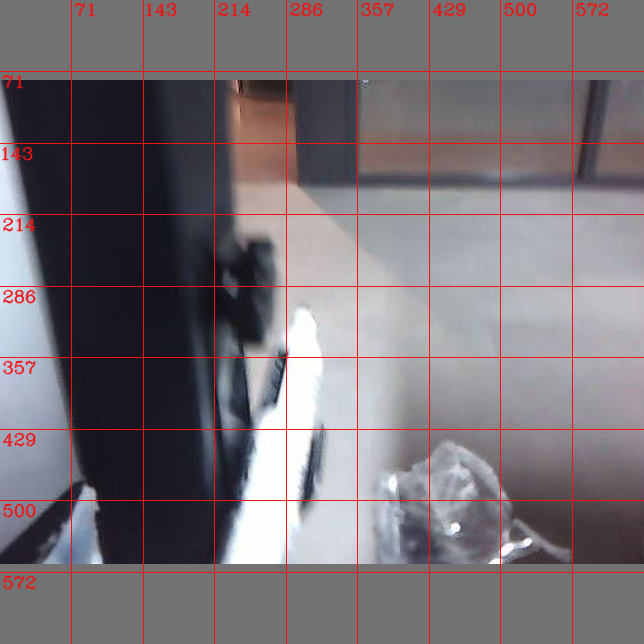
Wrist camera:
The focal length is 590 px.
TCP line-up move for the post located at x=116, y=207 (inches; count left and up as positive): (0.8, 1.4)
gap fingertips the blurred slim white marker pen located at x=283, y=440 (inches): 1.8
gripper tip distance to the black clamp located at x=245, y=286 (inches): 1.4
